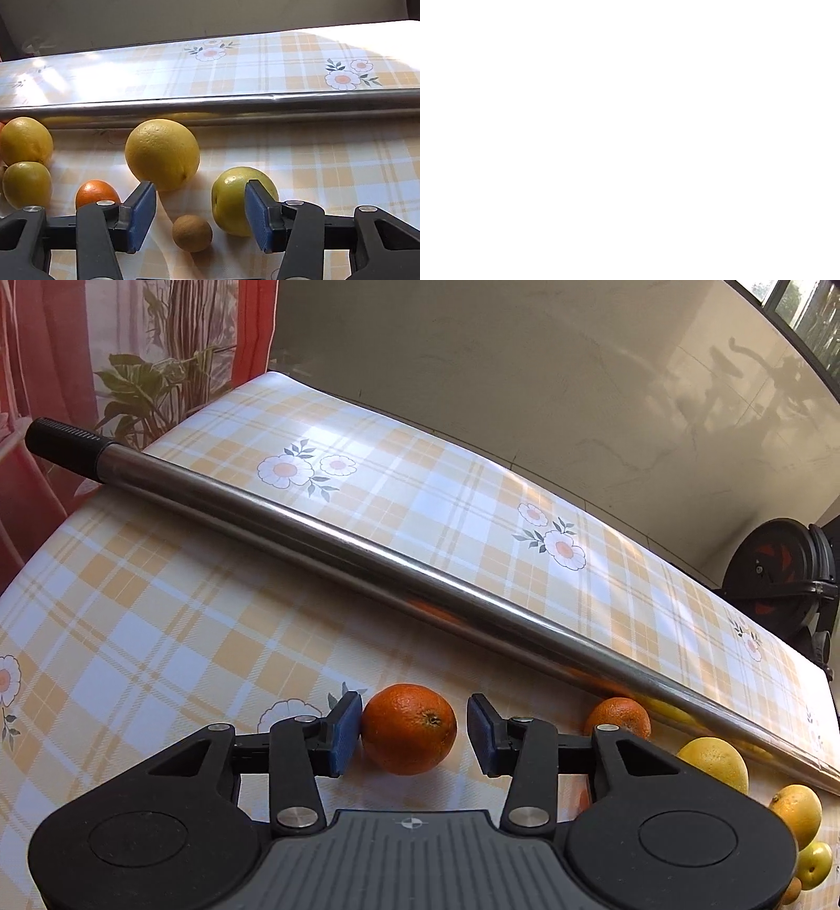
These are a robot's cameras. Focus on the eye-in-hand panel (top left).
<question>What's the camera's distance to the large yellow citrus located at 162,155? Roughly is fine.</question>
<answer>24 cm</answer>
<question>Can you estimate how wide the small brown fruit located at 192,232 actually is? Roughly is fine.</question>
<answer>3 cm</answer>
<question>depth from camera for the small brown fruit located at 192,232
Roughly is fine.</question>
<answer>21 cm</answer>
